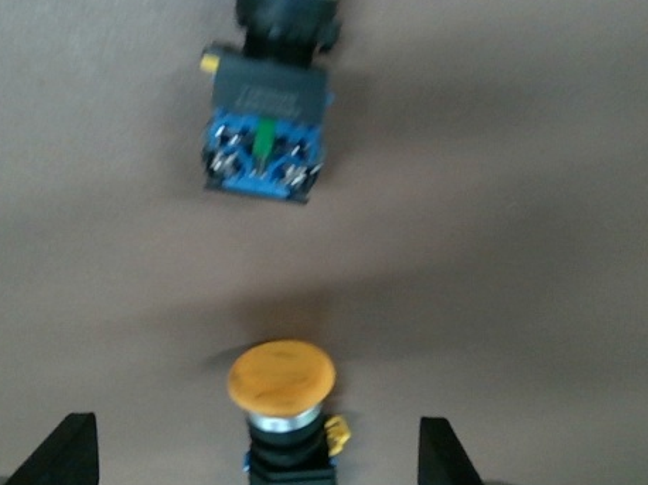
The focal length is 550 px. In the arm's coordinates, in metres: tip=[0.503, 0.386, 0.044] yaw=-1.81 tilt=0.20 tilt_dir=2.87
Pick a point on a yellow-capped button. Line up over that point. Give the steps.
Yellow-capped button: at (283, 434)
Going straight down, the gripper lands at: (269, 371)
Error right in the image: about 0.004 m
Error up in the image: about -0.023 m
Image right, in the arm's axes = (cos(yaw), sin(yaw)) = (cos(-1.81), sin(-1.81)) = (-0.237, -0.972)
Image up, in the arm's axes = (-sin(yaw), cos(yaw)) = (0.972, -0.237)
Move = error right * image right + error up * image up = 0.004 * (-0.237, -0.972) + (-0.023) * (0.972, -0.237) = (-0.023, 0.002) m
Goal = tip + move = (0.503, 0.386) + (-0.023, 0.002) = (0.480, 0.388) m
Length of the move = sqrt((-0.023)^2 + 0.002^2) = 0.023 m
Lined up before the move (within 0.02 m)? 0.023 >= 0.02, so no
